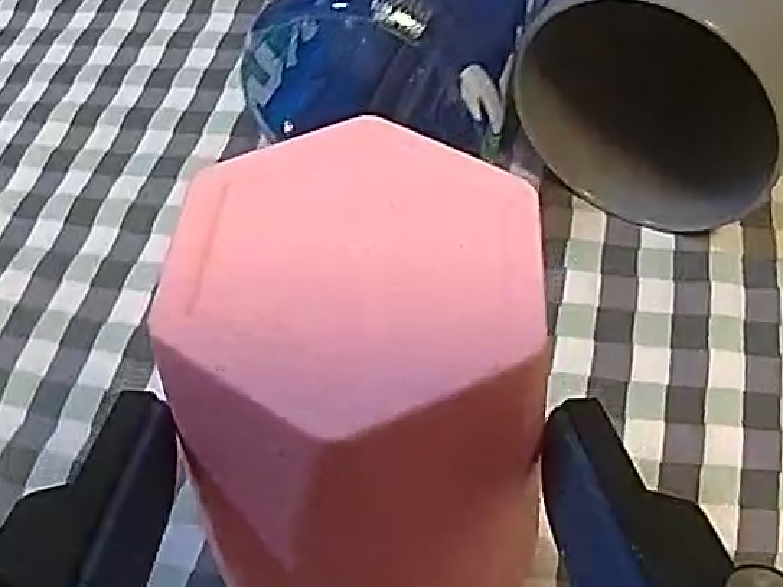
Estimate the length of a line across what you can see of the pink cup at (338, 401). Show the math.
Physical span ≈ 4.7 cm
Endpoints: (166, 392), (543, 412)
Span in pixels = √((543 - 166)² + (412 - 392)²) = 378 px
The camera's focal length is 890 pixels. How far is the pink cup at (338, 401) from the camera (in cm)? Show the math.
Depth = focal length × physical span / span in pixels = 890 × 4.7 / 378 = 11.1 cm
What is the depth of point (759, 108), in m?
0.226
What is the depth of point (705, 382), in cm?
19.5
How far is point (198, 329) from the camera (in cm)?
10.5
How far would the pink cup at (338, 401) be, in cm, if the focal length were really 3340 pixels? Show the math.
Depth = focal length × physical span / span in pixels = 3340 × 4.7 / 378 = 41.5 cm
